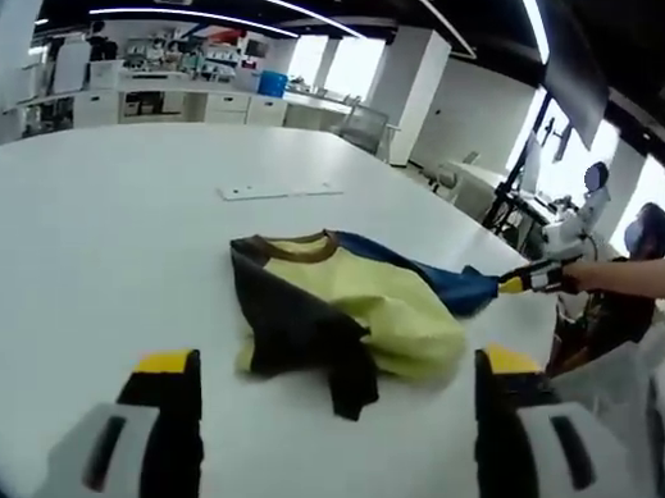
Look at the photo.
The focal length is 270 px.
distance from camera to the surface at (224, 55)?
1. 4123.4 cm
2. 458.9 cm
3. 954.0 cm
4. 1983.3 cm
2
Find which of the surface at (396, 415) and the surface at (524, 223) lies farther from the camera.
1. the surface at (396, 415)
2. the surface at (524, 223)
2
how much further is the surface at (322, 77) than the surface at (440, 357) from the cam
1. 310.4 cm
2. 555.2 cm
2
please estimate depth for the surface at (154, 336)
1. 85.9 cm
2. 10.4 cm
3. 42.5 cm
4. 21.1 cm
4
